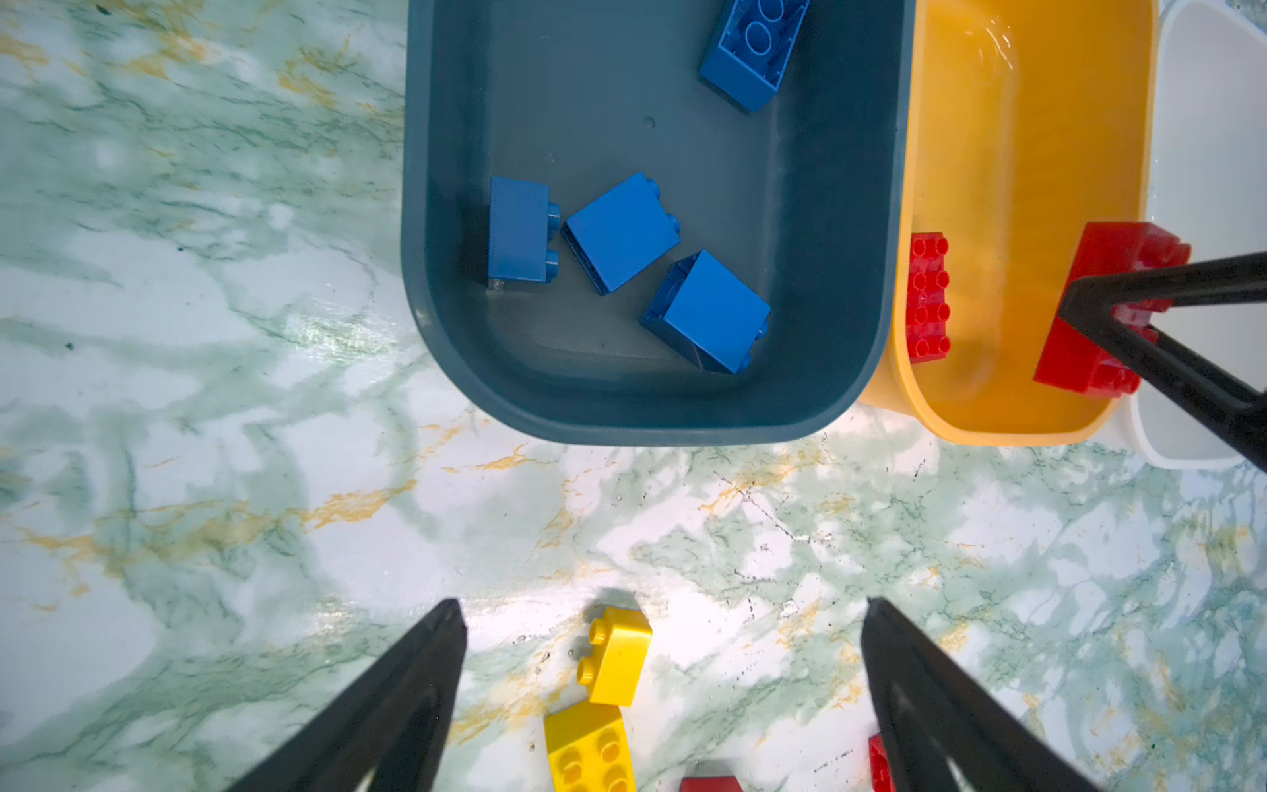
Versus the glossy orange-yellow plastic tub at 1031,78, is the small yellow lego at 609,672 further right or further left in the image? Left
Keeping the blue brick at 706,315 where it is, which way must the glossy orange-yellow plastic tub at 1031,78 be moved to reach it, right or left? Left
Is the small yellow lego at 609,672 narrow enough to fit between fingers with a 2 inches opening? Yes
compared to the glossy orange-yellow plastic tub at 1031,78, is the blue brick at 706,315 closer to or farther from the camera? Closer
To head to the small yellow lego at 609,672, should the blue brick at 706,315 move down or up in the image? Down
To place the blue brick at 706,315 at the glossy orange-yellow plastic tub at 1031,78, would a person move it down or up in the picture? Up
